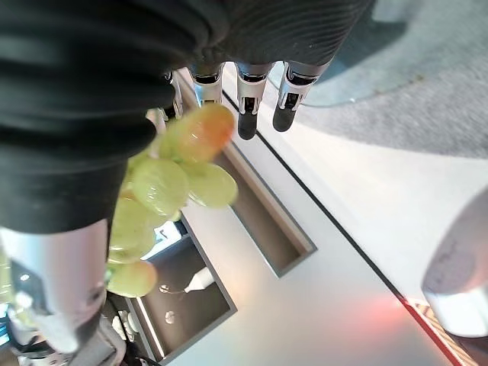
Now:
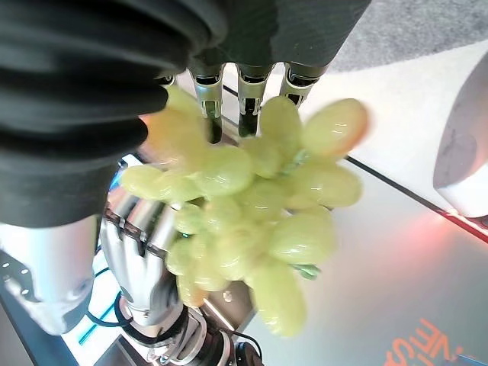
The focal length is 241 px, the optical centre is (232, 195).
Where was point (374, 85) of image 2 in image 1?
[377, 163]
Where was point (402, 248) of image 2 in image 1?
[355, 322]
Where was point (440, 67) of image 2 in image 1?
[440, 168]
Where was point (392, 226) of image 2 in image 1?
[353, 297]
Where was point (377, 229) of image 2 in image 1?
[338, 295]
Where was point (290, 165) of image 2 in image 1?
moved
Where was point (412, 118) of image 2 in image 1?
[401, 204]
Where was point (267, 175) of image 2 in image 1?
moved
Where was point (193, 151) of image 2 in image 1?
moved
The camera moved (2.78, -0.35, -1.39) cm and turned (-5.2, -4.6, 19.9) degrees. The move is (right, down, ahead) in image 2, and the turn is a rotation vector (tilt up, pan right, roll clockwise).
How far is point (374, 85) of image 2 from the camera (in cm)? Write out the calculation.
In image 1: (377, 163)
Lens distortion: small
With the camera's turn undone = (377, 163) rotated by (5.2, 4.6, -19.9) degrees = (383, 83)
Shift in x = 383 - 374 = 9 px, too small to triangulate
Depth by eye ≈ 98.6 cm
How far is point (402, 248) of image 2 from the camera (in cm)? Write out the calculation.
In image 1: (355, 322)
Lens distortion: small
With the camera's turn undone = (355, 322) rotated by (5.2, 4.6, -19.9) degrees = (409, 249)
Shift in x = 409 - 402 = 7 px, too small to triangulate
Depth by eye ≈ 119.7 cm
